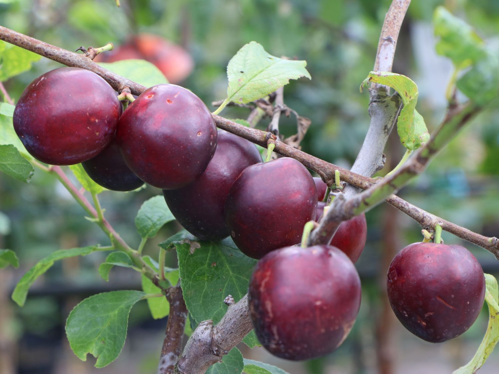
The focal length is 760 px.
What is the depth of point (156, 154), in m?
0.307
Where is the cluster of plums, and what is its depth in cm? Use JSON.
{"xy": [244, 210], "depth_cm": 31.3}
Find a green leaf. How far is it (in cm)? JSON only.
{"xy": [45, 267], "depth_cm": 41.9}
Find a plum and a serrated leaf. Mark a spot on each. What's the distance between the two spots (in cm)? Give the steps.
Plum: at (304, 301), depth ≈ 26.7 cm
Serrated leaf: at (210, 274), depth ≈ 35.2 cm
Difference across the image ≈ 3.7 cm
Depth difference = 35.2 − 26.7 = 8.5 cm
Distance = √(difference across the image² + depth difference²) = √(3.7² + 8.5²) = 9.3 cm
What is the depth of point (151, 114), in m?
0.305
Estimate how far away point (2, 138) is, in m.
0.399
